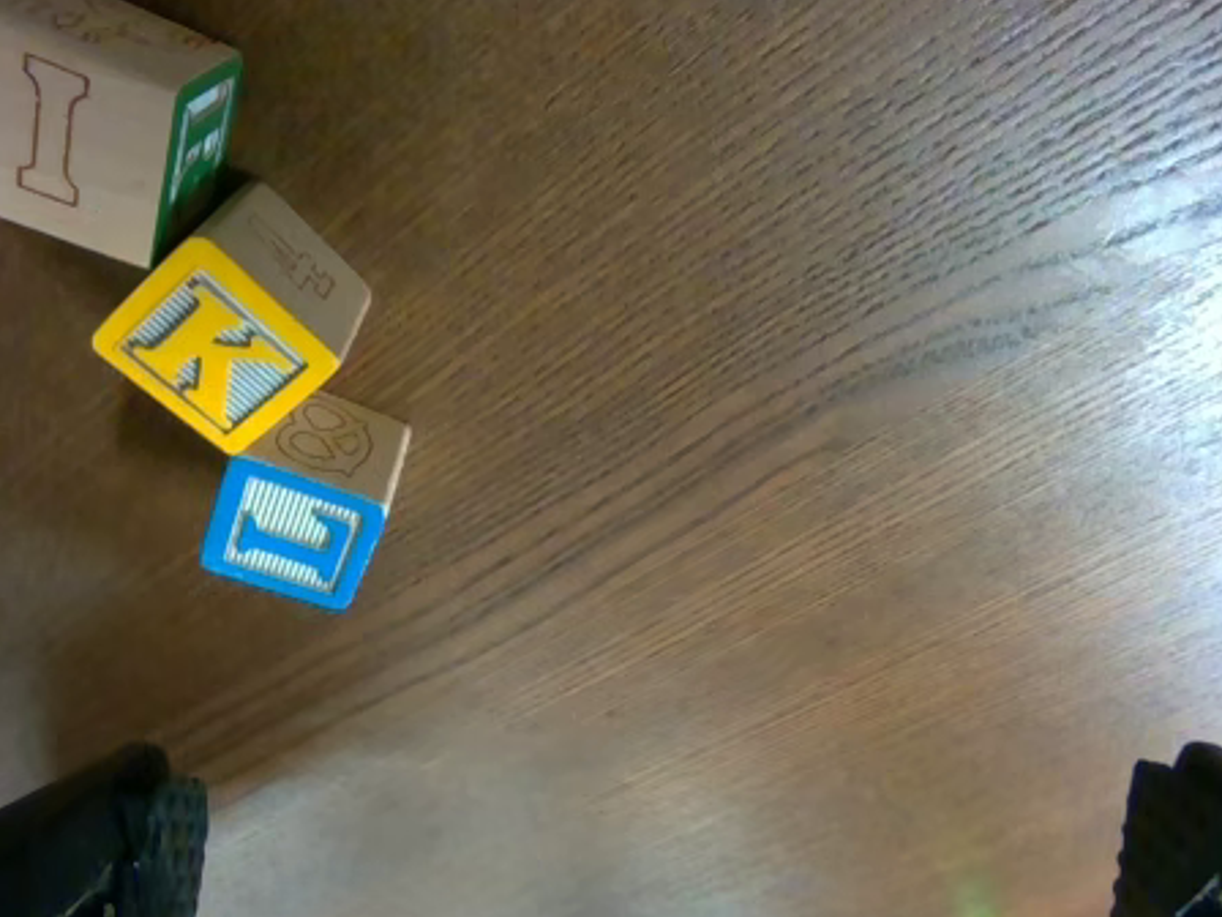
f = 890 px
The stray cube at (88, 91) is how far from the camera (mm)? Looks like 122 mm.
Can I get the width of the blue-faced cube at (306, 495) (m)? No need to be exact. 0.03 m, roughly.
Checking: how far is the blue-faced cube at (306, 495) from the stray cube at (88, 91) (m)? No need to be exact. Somewhere around 0.07 m.
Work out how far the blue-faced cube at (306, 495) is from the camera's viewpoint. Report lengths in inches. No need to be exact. It's about 6 in away.
